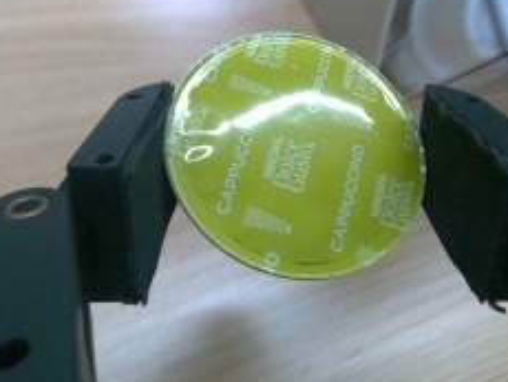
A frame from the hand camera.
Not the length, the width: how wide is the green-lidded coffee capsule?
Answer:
2.0 in
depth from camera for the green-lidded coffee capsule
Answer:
3.7 in
